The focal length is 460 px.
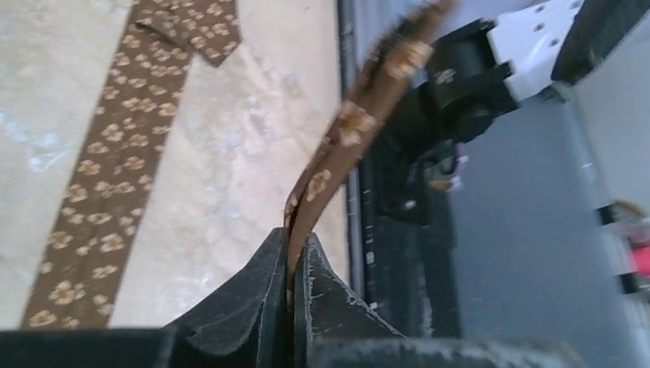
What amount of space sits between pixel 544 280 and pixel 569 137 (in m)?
0.351

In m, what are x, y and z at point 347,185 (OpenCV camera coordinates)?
(0.022, 0.001, 0.451)

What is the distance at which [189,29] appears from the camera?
0.389 metres

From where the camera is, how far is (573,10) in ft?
1.197

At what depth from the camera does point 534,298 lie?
55.9 centimetres

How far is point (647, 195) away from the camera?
6.774 ft

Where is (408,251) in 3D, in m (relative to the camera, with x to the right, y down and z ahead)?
(0.081, 0.066, 0.457)

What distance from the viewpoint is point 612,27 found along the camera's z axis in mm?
98

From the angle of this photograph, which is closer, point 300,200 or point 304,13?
point 300,200

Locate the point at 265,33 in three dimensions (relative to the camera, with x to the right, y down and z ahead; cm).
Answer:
(-6.0, -15.1, 45.8)

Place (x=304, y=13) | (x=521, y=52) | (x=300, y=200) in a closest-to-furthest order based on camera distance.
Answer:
(x=300, y=200) → (x=521, y=52) → (x=304, y=13)

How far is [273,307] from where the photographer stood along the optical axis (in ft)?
0.284

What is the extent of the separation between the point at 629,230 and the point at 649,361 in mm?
200

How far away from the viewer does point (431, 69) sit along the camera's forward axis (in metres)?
0.428

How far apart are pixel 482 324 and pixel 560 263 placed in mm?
218

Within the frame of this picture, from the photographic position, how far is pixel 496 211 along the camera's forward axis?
0.582 metres

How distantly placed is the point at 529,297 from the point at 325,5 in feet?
1.378

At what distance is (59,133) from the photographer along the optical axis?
0.984ft

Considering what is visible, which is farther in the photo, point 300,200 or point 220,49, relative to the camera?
point 220,49

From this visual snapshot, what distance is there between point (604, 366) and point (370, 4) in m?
0.549

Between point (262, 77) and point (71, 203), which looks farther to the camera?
point (262, 77)

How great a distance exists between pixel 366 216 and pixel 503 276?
20.2 cm

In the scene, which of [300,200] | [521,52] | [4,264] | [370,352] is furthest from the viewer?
[521,52]
